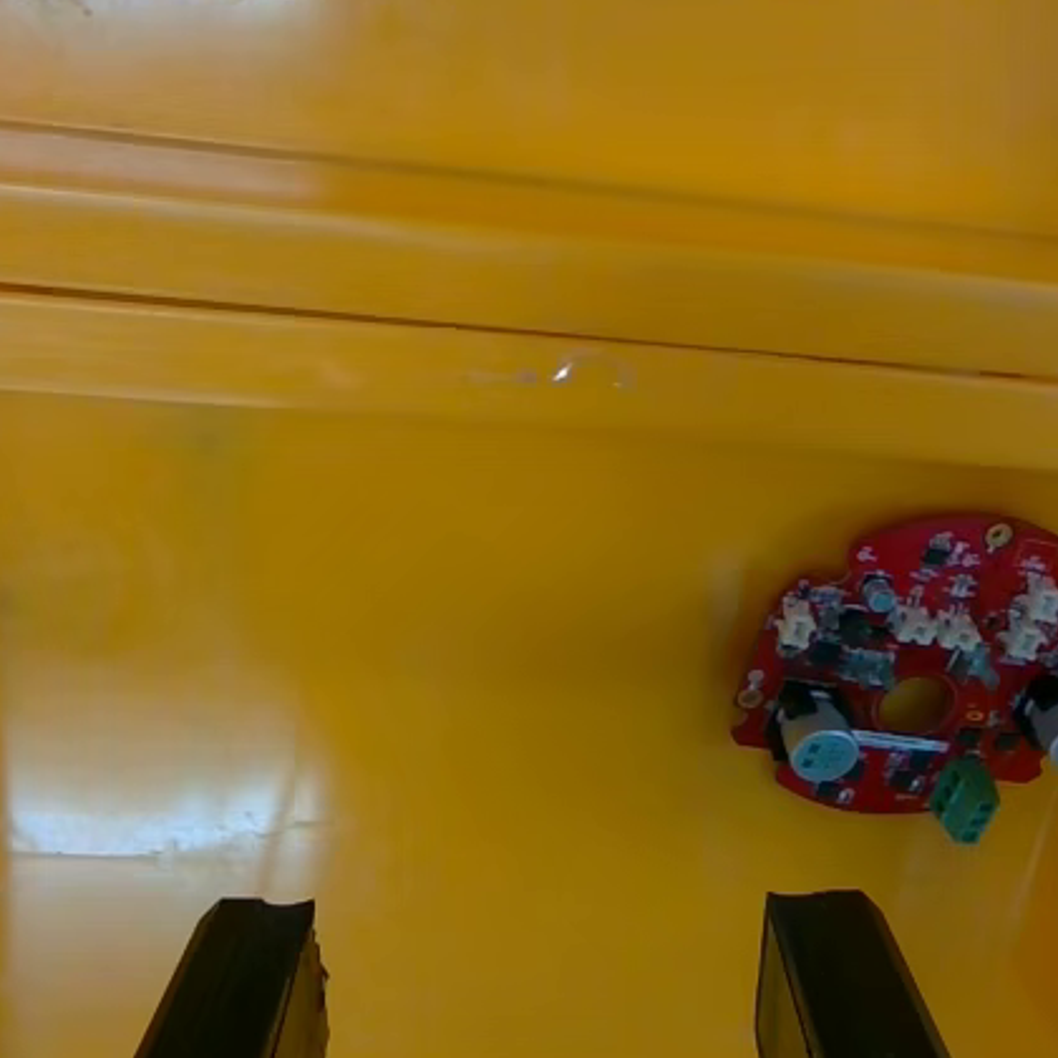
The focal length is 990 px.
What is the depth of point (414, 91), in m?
0.198
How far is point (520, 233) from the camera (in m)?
0.147
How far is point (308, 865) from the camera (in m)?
0.256
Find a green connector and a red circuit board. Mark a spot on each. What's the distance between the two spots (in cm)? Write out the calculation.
Green connector: at (966, 799), depth: about 24.9 cm
Red circuit board: at (981, 570), depth: about 23.0 cm
Offset in the image plane: about 6.0 cm
Depth offset = 24.9 - 23.0 = 1.9 cm
Total distance = sqrt(offset in the image plane^2 + depth offset^2) = sqrt(6.0^2 + 1.9^2) = 6.3 cm
